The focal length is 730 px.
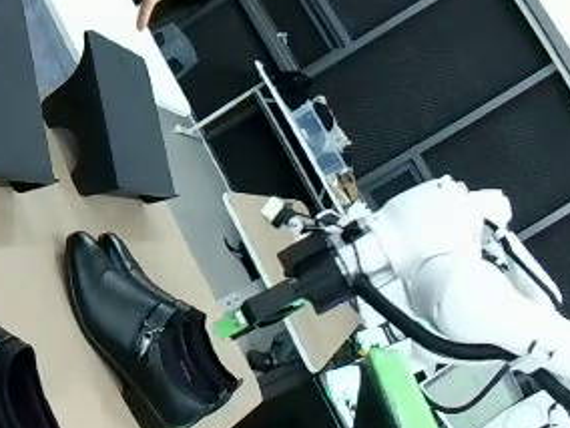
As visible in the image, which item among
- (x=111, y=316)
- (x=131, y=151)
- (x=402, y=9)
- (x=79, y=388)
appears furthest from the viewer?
(x=402, y=9)

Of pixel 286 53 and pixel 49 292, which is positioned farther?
pixel 286 53

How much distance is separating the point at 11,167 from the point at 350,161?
13.425 feet

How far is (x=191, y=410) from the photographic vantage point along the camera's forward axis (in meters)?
0.82

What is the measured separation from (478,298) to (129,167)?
521 millimetres

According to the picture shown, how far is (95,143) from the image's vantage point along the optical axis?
3.255 feet

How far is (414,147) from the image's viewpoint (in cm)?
458.7

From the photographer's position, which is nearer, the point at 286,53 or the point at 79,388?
the point at 79,388

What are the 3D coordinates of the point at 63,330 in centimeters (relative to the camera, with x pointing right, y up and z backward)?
(-24.3, -13.2, -77.6)

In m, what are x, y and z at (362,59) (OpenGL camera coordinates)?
(0.521, 0.999, -4.684)

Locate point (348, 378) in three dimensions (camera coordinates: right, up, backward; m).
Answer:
(0.199, -0.495, -2.164)

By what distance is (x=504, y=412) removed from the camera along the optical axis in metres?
3.28

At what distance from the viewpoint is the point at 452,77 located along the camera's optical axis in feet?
14.71

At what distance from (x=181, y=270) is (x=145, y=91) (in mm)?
301

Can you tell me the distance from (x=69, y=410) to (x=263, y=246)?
1.49m

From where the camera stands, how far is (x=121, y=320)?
32.35 inches

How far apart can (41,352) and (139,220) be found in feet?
1.47

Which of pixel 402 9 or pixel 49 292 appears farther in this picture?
pixel 402 9

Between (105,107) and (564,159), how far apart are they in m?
3.80

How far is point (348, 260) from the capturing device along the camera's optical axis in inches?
33.70

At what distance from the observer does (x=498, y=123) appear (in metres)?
4.39

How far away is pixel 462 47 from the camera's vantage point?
14.616 feet

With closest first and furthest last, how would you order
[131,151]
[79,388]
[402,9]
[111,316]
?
[79,388] < [111,316] < [131,151] < [402,9]
